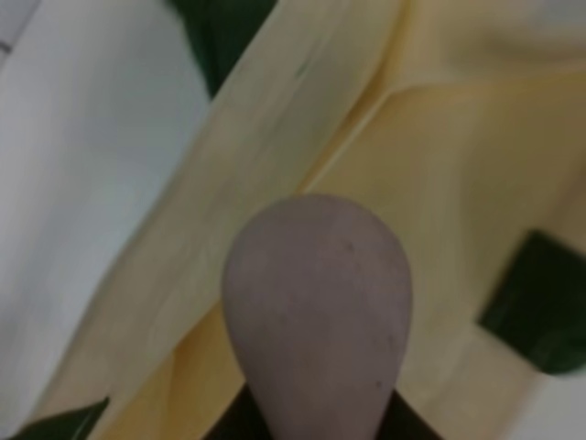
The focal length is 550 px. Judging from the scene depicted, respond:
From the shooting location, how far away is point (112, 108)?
440 mm

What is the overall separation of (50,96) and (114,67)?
7.4cm

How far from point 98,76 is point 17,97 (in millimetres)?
100

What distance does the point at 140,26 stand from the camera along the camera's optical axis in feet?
1.44

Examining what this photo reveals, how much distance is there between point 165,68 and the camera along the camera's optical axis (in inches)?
16.54

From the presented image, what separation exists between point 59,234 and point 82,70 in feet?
0.45

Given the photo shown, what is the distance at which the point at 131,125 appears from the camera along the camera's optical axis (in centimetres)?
42.7

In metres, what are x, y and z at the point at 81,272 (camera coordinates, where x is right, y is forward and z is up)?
(-0.161, 0.426, -0.038)

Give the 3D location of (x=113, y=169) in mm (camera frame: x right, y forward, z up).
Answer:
(-137, 429, 42)

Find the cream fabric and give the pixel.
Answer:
[439, 165]

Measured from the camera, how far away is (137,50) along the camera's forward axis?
1.433 ft

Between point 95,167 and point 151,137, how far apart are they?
0.191 ft

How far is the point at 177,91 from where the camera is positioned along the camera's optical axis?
41.1 cm

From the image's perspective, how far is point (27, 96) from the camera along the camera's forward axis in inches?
19.38

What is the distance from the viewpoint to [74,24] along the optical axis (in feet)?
1.57
